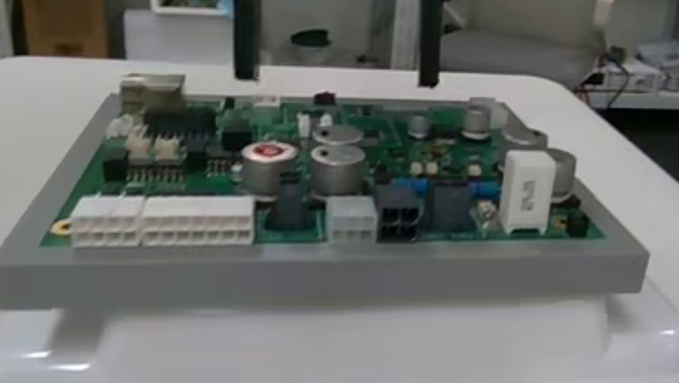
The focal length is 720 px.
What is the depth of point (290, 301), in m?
0.207
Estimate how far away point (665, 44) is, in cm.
339.5
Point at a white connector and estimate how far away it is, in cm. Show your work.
Position in the image: (92, 222)
Edges: (72, 221), (140, 221)
Span in the image = 140 - 72 = 68 px
Physical span ≈ 1.9 cm
Distance = focal length · physical span / span in the image = 720 · 1.9 / 68 = 20.1 cm
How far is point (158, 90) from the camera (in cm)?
31.2
